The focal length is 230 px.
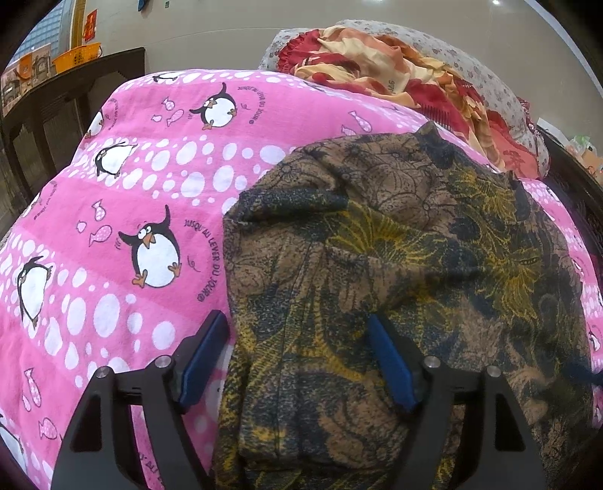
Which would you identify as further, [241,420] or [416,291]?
[416,291]

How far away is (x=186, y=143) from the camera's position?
0.529 feet

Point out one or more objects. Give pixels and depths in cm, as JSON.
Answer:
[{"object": "pink penguin blanket", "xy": [132, 211], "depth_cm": 13.1}]

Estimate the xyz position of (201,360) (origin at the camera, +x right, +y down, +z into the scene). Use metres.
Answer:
(-0.038, 0.042, 0.078)

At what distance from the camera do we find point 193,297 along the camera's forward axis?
0.362ft

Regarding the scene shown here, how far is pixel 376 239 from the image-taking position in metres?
0.128

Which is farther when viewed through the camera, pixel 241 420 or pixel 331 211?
pixel 331 211

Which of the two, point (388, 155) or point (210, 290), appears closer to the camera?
point (210, 290)

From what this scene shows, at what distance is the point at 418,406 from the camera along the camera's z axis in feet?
0.184

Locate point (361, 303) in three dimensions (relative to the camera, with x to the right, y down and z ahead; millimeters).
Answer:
(31, 25, 110)

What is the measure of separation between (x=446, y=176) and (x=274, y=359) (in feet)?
0.587

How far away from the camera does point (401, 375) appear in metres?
0.069

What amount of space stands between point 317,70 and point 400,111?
0.559 ft

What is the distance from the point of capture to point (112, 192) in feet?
0.443

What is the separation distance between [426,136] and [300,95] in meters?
0.115

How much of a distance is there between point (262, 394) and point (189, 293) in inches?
2.53

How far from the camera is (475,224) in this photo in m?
0.142

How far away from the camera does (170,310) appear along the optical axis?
103 millimetres
